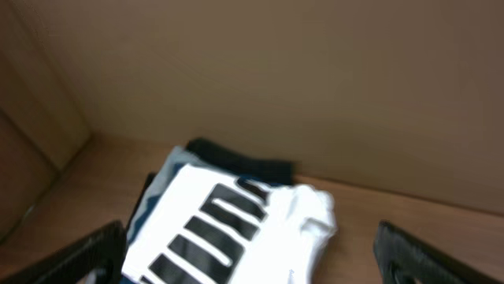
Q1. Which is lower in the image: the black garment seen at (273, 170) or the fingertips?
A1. the fingertips

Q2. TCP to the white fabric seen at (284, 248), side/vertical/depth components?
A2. right 3.9 centimetres / down 17.2 centimetres / forward 14.5 centimetres

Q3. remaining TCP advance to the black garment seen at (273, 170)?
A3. 33.6 centimetres

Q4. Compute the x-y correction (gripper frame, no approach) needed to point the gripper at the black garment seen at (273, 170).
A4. right 3.9 centimetres / down 18.6 centimetres

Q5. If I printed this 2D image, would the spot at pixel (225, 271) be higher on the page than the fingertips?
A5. no

